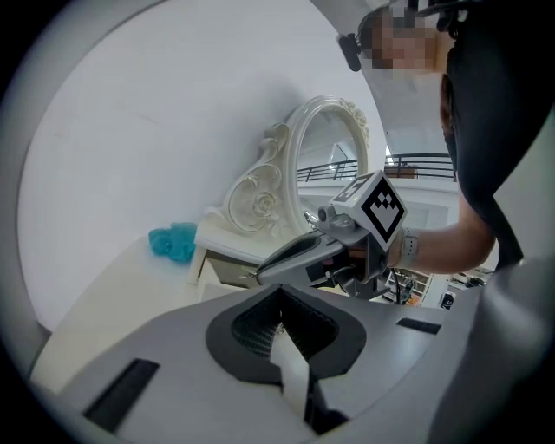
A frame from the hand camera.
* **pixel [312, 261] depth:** 0.129 m
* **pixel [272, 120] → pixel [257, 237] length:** 0.356 m
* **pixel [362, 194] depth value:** 0.112 m
